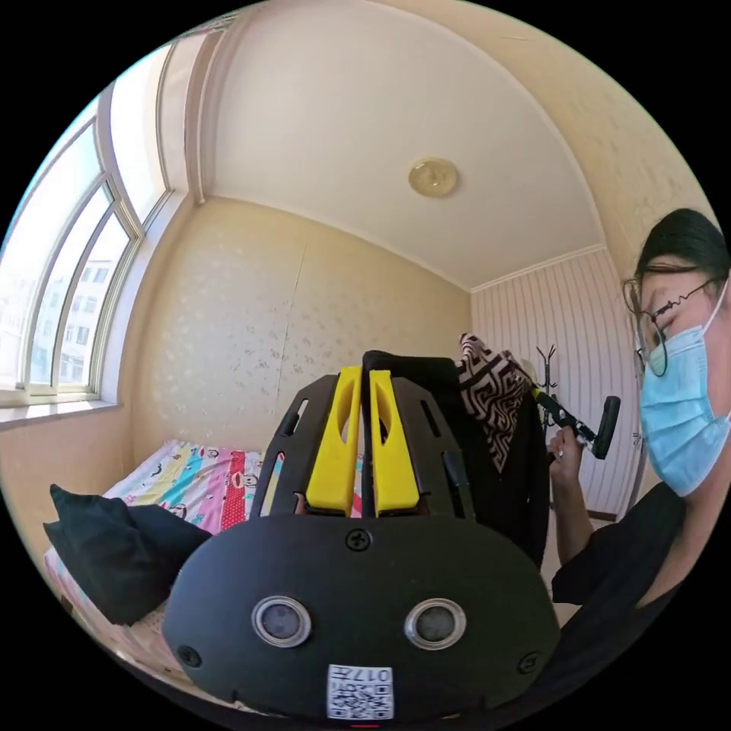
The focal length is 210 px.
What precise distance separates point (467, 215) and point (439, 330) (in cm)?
141.0

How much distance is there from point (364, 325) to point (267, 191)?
1.828 m

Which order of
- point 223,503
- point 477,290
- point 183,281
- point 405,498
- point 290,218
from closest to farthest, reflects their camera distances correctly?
point 405,498 < point 223,503 < point 183,281 < point 290,218 < point 477,290

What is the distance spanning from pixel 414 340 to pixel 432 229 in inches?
50.26

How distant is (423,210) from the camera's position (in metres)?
1.730

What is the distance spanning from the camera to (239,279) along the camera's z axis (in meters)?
1.732

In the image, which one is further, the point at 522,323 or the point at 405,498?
the point at 522,323

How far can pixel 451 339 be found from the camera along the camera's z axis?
2692 mm

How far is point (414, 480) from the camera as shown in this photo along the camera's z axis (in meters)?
0.067

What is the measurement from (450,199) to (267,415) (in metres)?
2.609

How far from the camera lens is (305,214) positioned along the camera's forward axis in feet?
6.398

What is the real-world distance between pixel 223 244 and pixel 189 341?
1033 millimetres

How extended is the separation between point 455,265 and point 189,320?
305.4 centimetres

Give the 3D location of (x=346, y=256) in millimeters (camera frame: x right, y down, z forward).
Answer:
(-229, -1277, 2166)

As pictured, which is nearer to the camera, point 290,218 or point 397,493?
point 397,493

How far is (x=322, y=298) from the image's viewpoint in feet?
6.710

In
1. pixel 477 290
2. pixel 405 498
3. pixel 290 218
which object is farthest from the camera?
pixel 477 290

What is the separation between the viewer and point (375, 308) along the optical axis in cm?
226.8

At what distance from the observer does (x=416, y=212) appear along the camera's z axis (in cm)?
178.0

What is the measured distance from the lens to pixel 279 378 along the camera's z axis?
1.854 m

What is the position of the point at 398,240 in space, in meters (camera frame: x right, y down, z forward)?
(0.362, -1.547, 2.219)

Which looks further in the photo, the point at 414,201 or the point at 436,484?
the point at 414,201

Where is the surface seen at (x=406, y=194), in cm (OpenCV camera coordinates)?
(36.8, -166.5, 158.0)
